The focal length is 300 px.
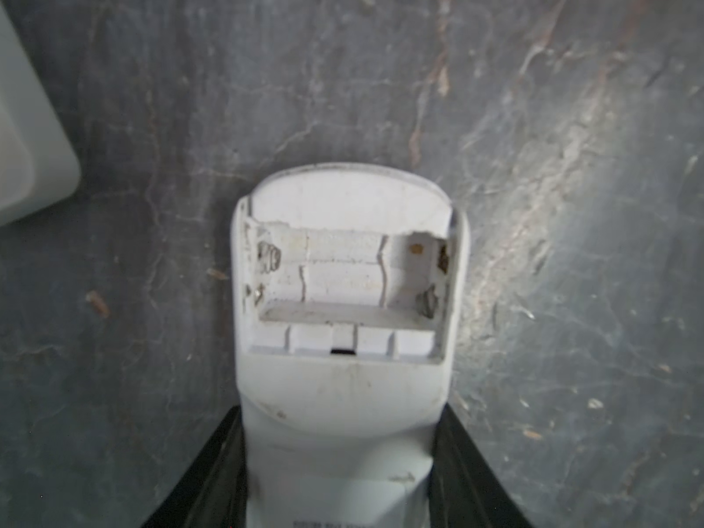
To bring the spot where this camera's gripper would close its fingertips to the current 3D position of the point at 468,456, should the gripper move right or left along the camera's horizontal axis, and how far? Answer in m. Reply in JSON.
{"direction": "right", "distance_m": 0.034}

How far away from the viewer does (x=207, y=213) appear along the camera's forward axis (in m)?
0.083

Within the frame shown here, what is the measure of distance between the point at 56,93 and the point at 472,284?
0.414ft

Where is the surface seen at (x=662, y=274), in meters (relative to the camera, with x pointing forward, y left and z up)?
(0.091, -0.089, -0.003)

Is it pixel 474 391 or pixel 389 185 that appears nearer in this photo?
pixel 389 185

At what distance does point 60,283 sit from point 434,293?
0.111m

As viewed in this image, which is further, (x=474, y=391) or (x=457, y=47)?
(x=474, y=391)

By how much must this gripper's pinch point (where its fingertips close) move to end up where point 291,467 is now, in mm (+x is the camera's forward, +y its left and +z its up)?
(-14, 10, -4)

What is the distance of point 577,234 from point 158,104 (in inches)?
4.78

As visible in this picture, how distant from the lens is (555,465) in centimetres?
10.6

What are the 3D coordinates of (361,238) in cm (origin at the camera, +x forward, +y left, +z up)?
(7.8, -0.2, 0.6)

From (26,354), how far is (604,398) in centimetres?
18.7

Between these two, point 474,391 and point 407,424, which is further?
point 474,391

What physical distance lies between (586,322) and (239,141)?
0.113 m

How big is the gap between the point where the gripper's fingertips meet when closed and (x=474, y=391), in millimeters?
46

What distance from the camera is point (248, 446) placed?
0.081 metres

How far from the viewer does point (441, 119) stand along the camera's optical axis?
8.0 cm

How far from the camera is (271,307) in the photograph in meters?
0.079

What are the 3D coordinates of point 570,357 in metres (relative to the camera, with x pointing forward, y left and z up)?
(0.096, -0.067, -0.027)

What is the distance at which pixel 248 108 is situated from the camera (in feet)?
0.253

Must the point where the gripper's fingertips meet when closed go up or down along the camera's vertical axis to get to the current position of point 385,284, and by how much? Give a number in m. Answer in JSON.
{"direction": "up", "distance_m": 0.043}

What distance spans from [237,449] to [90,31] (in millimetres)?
109

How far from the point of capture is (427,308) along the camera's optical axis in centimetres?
8.0

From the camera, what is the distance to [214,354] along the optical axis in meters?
0.093

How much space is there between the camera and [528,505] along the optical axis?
0.362ft
